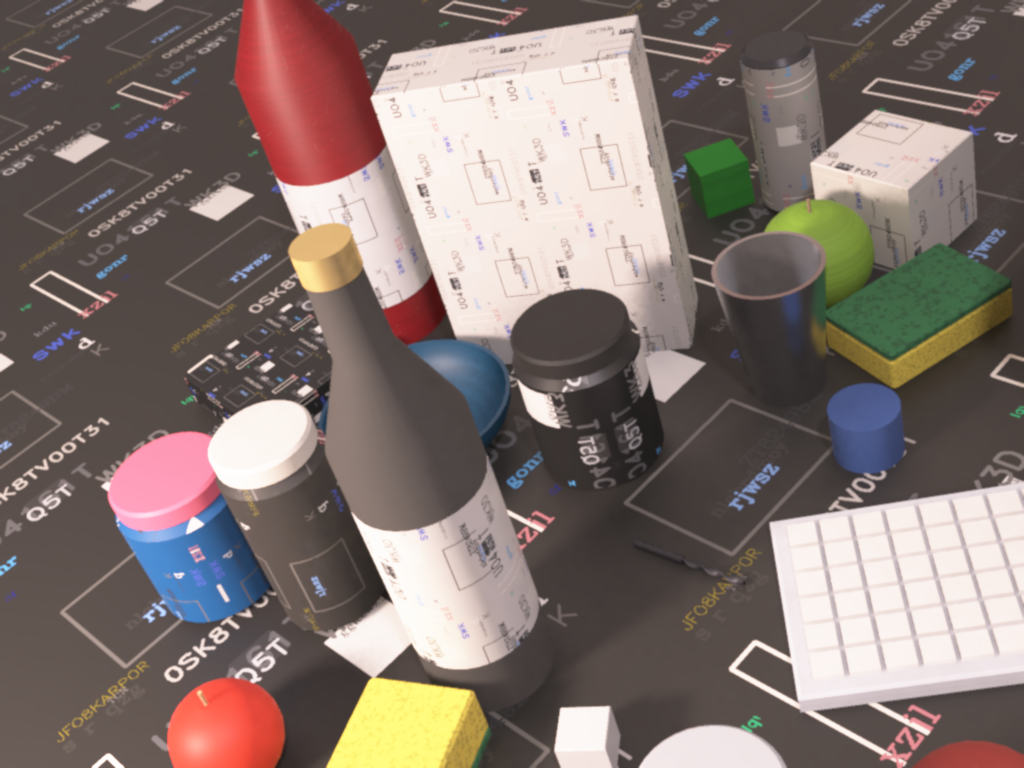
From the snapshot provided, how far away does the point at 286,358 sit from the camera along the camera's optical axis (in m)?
1.05

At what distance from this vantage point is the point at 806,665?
2.400ft

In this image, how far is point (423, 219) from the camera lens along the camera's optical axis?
3.101ft

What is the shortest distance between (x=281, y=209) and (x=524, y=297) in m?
0.40

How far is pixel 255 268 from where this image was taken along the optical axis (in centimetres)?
121.9

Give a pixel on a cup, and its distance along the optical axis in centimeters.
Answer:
[778, 322], 85.3 centimeters

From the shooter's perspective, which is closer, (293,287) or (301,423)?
(301,423)

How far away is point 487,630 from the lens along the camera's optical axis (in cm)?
73.9

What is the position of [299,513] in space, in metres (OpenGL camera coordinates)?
(-0.122, -0.074, -0.792)

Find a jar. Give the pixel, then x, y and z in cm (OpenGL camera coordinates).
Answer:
[185,529], at (-19.8, -8.8, -83.7)

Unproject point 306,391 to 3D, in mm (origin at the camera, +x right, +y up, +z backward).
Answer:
(-151, -6, -1012)

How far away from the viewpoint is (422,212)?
94.1 centimetres

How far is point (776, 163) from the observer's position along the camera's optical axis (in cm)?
104.3

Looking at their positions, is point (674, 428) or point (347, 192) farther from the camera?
point (347, 192)

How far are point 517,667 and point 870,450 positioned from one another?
25.3 cm

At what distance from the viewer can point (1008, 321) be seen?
91.7cm

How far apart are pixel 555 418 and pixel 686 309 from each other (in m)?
0.17

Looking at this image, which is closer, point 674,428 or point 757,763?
point 757,763

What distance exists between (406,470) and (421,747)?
6.35 inches
